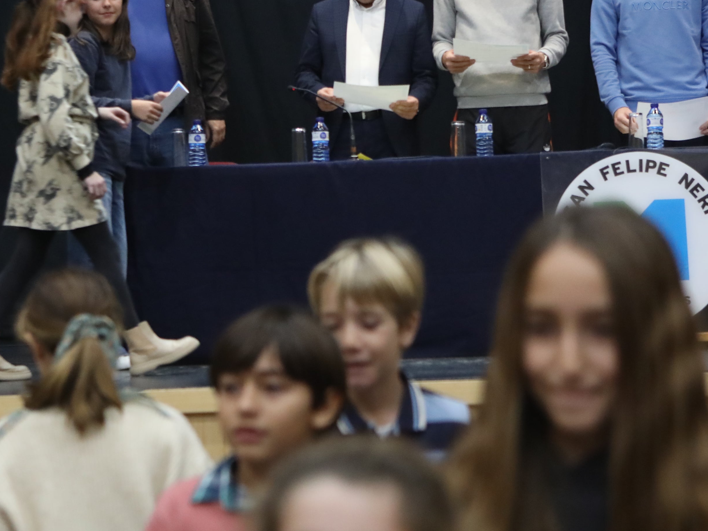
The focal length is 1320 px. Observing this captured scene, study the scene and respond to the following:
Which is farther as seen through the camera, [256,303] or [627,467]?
[256,303]

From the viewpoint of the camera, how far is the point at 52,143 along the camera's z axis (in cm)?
481

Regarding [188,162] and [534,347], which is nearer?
[534,347]

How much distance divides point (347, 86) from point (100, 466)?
10.8 feet

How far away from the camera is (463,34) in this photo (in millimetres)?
5770

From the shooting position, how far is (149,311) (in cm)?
527

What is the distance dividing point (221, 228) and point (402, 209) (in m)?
0.72

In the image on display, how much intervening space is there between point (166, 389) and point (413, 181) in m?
1.39

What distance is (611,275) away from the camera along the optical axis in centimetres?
129

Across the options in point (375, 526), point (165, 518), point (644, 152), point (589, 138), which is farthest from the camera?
point (589, 138)

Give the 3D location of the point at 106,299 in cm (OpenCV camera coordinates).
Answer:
(-50, 7, 267)

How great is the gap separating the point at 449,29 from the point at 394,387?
3.67 m

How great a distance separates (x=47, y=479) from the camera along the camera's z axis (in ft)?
7.73

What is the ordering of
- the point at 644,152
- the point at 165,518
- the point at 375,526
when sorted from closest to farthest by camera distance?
the point at 375,526 < the point at 165,518 < the point at 644,152

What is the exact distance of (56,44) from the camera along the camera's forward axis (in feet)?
16.0

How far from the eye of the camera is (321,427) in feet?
6.67

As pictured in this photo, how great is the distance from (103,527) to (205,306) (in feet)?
9.42

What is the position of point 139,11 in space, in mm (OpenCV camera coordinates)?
(-913, -1081, 5578)

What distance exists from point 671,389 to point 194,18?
4.62m

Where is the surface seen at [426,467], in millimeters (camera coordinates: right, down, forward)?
(67, 185, 1218)

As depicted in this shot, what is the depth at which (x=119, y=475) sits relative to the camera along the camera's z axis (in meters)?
2.37

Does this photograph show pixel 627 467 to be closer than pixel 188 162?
Yes

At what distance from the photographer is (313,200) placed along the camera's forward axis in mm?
5176
